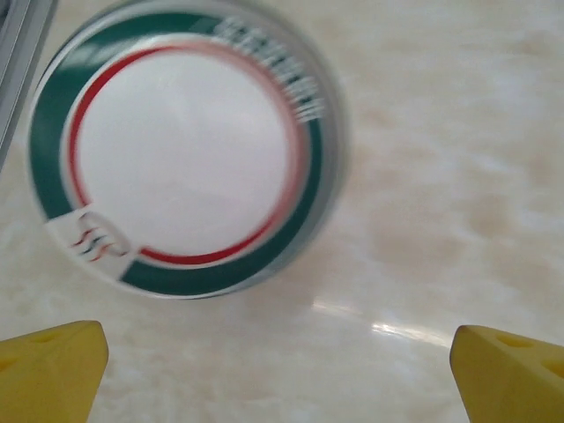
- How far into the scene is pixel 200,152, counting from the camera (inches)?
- Approx. 9.0 in.
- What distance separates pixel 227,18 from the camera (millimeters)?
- Approx. 221 mm.
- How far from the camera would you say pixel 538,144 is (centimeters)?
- Approx. 26.9 cm.
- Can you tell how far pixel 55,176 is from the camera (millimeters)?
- Approx. 206 mm.
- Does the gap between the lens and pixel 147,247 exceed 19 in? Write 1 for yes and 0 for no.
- 0
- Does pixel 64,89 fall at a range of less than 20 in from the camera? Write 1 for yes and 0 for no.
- 1
